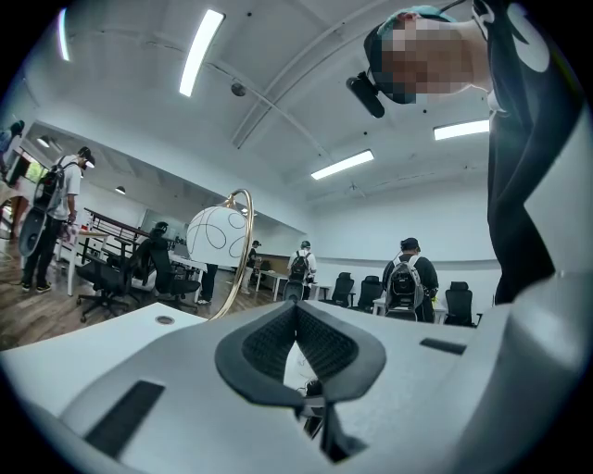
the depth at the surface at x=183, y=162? 2.07m.
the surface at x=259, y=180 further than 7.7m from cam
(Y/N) N.
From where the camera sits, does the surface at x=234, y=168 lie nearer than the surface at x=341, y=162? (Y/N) N.
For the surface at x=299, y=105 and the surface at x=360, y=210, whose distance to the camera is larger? The surface at x=360, y=210.
